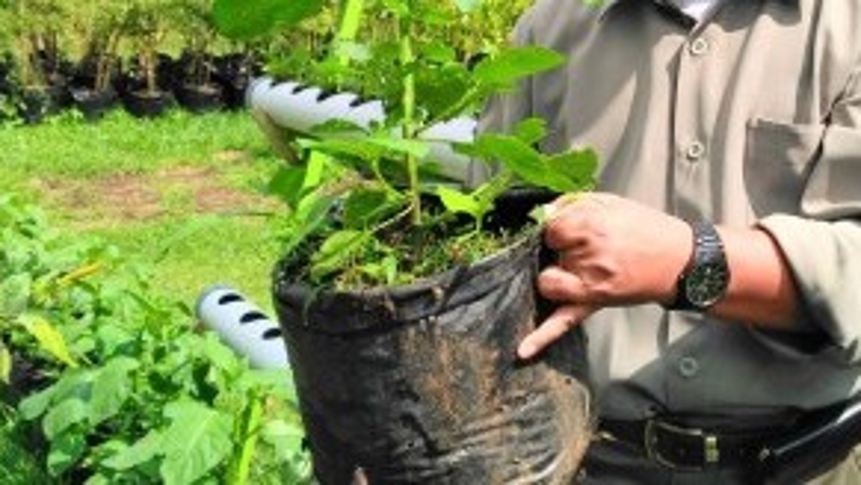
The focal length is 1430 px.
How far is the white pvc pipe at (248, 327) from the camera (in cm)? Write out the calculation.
Edges: (203, 293), (289, 365)
Real size ≈ 28.2 cm
Apparent size = √((289 − 203)² + (365 − 293)²) = 112 px
Distance = focal length × real size ÷ apparent size = 1430 × 28.2 ÷ 112 = 360.1 cm
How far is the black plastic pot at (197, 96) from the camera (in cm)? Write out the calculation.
Edges: (176, 97), (224, 97)
Real size ≈ 36.3 cm
Apparent size = 224 − 176 = 48 px
Distance = focal length × real size ÷ apparent size = 1430 × 36.3 ÷ 48 = 1081.4 cm
